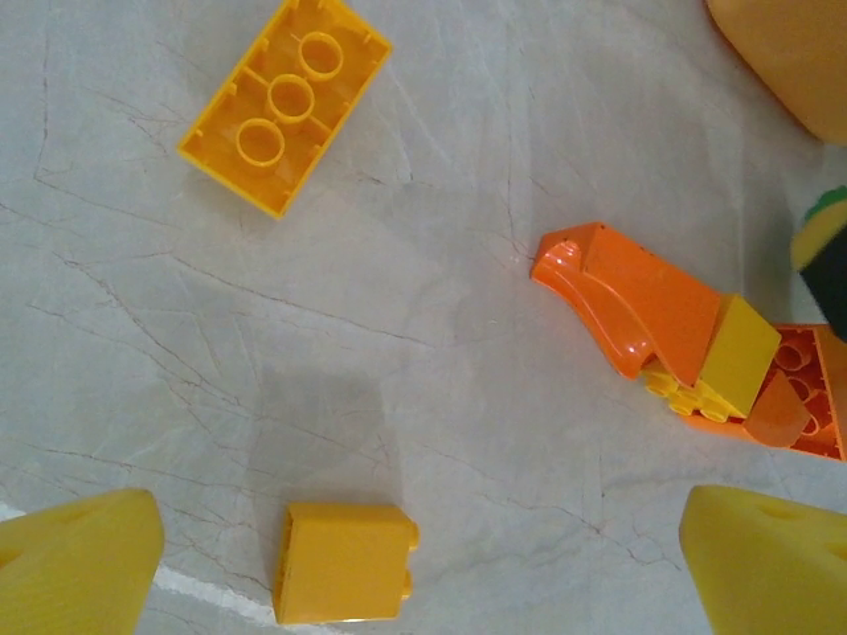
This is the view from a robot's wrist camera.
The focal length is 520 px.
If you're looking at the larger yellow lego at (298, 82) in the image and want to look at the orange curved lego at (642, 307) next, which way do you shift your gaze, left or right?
right

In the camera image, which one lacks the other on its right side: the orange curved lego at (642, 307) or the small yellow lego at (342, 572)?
the orange curved lego

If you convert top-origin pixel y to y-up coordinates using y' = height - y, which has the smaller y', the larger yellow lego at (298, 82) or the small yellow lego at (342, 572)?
the small yellow lego

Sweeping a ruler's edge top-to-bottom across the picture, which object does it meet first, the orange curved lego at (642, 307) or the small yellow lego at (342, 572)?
the orange curved lego

